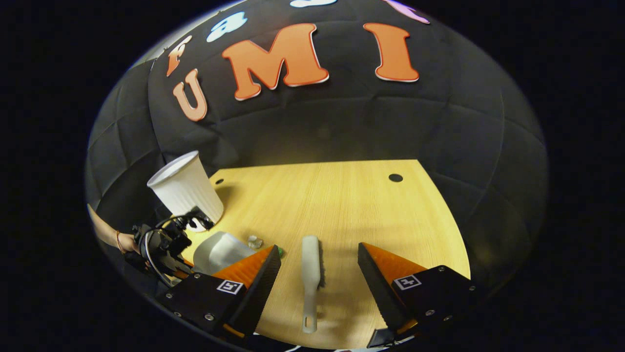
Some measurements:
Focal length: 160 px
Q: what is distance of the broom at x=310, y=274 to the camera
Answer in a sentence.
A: The estimated depth of the broom at x=310, y=274 from the camera is 20.8 cm.
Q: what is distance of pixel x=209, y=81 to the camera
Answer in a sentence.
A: The estimated depth of pixel x=209, y=81 from the camera is 35.8 cm.
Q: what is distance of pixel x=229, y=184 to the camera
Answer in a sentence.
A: The estimated depth of pixel x=229, y=184 from the camera is 56.8 cm.
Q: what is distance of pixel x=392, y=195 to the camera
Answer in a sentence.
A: The estimated depth of pixel x=392, y=195 from the camera is 38.5 cm.
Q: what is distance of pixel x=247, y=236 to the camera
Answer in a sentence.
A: The estimated depth of pixel x=247, y=236 from the camera is 34.6 cm.
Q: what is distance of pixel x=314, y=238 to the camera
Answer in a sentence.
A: The estimated depth of pixel x=314, y=238 from the camera is 27.9 cm.
